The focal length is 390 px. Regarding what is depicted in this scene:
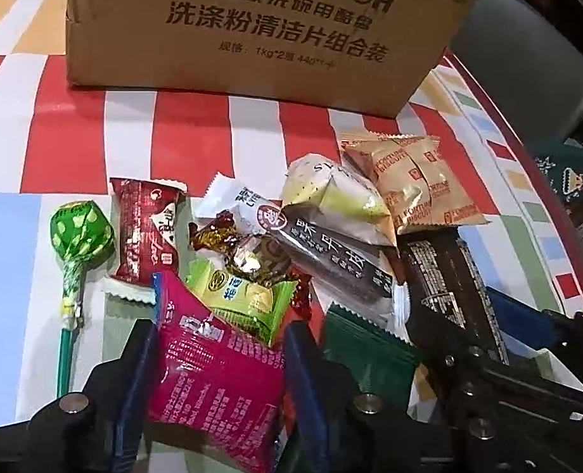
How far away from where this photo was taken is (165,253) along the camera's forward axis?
0.138 meters

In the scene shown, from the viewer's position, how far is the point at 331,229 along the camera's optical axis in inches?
7.09

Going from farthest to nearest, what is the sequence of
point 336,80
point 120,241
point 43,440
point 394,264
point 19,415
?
point 336,80 > point 394,264 > point 120,241 > point 19,415 > point 43,440

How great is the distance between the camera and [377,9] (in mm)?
192

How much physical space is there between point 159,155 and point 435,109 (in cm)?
26.4

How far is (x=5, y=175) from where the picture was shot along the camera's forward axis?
143 millimetres

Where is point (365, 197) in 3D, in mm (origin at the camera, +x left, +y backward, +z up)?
(-35, -179, 18)

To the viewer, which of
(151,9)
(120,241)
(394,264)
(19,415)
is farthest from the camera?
(394,264)

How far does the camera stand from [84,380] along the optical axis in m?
0.118

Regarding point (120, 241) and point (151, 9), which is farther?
point (151, 9)

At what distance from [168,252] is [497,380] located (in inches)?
5.23

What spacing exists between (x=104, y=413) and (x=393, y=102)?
26.6 cm

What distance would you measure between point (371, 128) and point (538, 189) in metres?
0.219

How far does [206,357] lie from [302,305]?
5.3cm

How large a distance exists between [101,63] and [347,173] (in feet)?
0.465

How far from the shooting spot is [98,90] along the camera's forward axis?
0.630 ft

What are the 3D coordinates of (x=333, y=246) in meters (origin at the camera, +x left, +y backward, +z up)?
(-0.019, -0.173, -0.004)

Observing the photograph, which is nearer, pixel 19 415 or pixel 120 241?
pixel 19 415

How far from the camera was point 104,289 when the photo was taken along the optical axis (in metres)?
0.138

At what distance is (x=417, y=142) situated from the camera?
211mm

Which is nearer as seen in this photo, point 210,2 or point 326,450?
point 326,450

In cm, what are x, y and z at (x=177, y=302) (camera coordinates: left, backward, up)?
(3.6, -11.9, -2.1)

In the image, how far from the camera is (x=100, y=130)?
0.178 m
